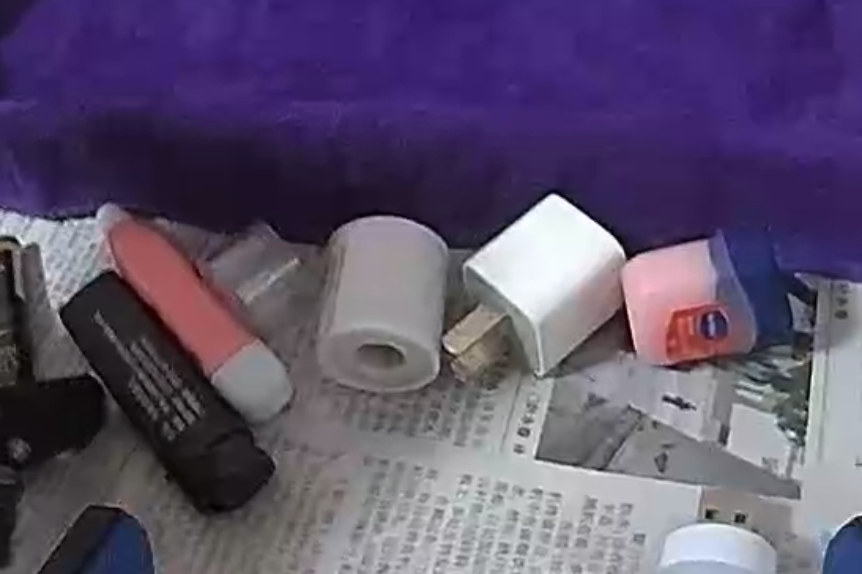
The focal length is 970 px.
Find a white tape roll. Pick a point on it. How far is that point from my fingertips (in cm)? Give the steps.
Where the fingertips would meet: pixel (498, 528), depth ~ 12.9 cm
White tape roll: pixel (383, 297), depth ~ 21.4 cm
Forward = object depth - fingertip depth = 21.4 - 12.9 = 8.5 cm
Right of the fingertips ~ -2.5 cm
Down from the fingertips ~ -2.9 cm
Distance = sqrt(forward**2 + right**2 + down**2) = sqrt(8.5**2 + (-2.5)**2 + (-2.9)**2) = 9.3 cm
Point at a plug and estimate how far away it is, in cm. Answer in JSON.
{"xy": [546, 279], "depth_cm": 21.4}
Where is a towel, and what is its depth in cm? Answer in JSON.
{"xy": [405, 41], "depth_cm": 30.0}
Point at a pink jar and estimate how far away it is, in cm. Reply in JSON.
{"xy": [673, 301], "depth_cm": 20.3}
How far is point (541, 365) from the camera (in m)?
0.220
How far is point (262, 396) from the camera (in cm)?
22.4
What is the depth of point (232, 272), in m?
0.256
